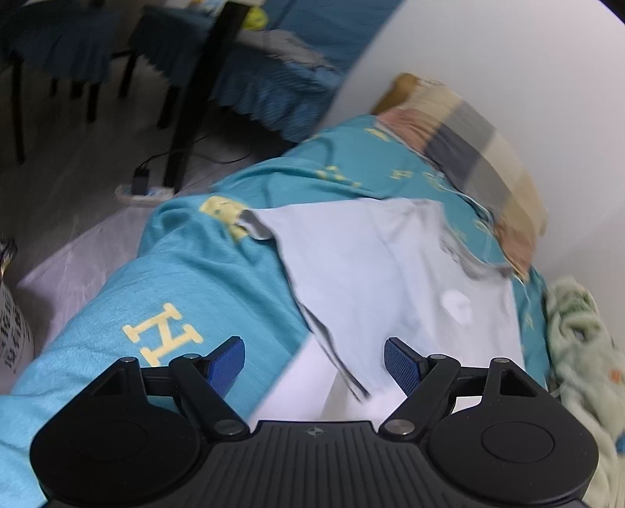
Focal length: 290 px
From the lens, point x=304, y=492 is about 4.2 cm away.
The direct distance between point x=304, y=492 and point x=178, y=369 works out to 6.2 cm.
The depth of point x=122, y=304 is 17.5 cm.
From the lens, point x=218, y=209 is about 25.0 cm away.
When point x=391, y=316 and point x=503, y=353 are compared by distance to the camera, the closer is point x=391, y=316.
